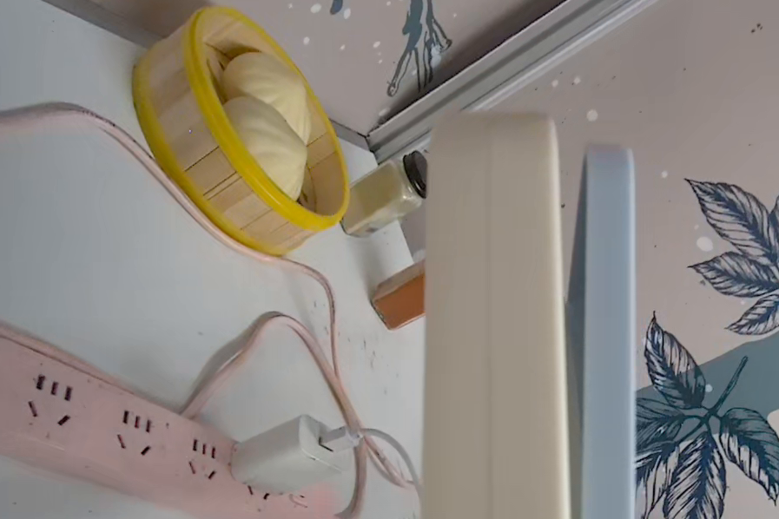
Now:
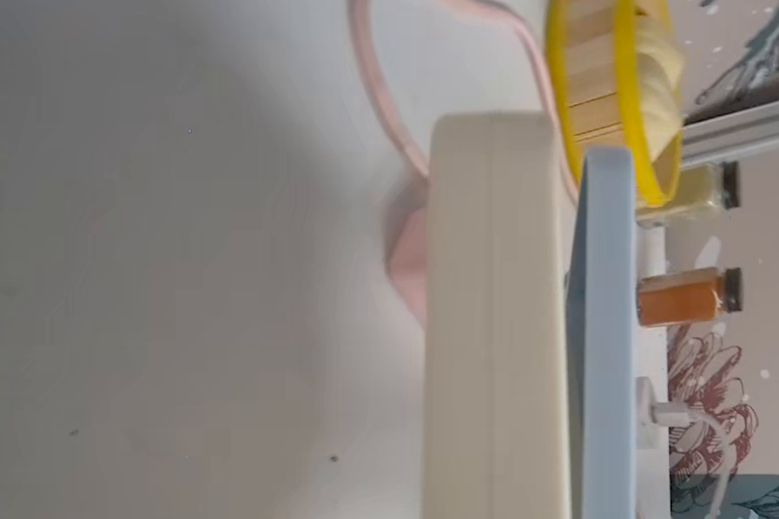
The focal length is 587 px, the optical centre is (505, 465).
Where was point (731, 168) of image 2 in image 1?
[411, 160]
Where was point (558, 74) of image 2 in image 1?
[160, 144]
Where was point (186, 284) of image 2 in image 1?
out of view
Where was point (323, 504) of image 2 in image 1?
out of view
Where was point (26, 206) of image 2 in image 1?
out of view
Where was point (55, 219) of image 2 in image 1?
out of view
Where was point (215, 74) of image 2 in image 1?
out of view
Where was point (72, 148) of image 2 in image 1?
out of view
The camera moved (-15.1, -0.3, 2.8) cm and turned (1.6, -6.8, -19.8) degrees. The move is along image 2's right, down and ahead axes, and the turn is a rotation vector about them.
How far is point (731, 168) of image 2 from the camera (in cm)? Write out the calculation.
Match in image 1: (411, 160)
Lens distortion: small, but non-square pixels can throw off triangulation
Estimated depth ≈ 58.7 cm
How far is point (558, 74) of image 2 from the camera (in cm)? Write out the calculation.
Match in image 1: (160, 144)
Lens distortion: small, but non-square pixels can throw off triangulation
Estimated depth ≈ 42.7 cm
